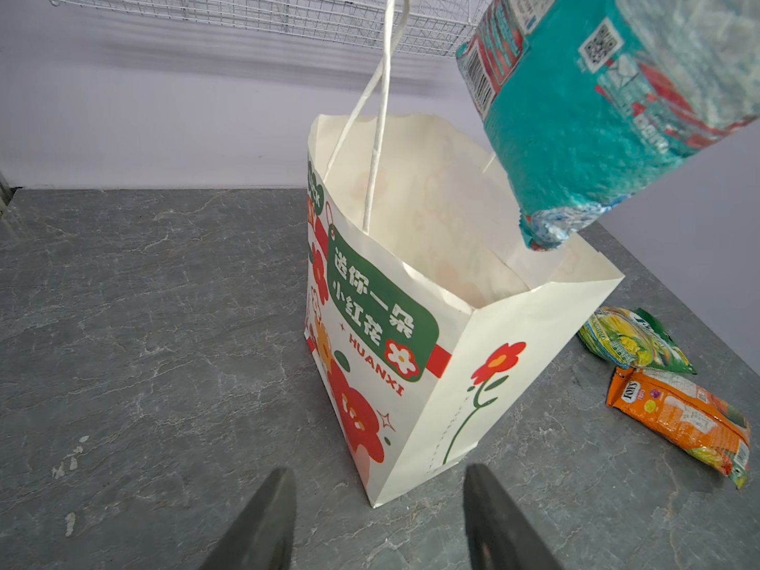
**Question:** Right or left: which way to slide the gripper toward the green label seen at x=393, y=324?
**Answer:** right

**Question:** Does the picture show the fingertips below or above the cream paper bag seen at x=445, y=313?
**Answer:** below

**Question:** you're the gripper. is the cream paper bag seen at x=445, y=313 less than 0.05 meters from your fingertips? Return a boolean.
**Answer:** false

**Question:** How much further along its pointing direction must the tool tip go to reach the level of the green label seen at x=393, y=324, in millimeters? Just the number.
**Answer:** 108

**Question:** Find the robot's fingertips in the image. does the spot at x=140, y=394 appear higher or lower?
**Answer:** higher

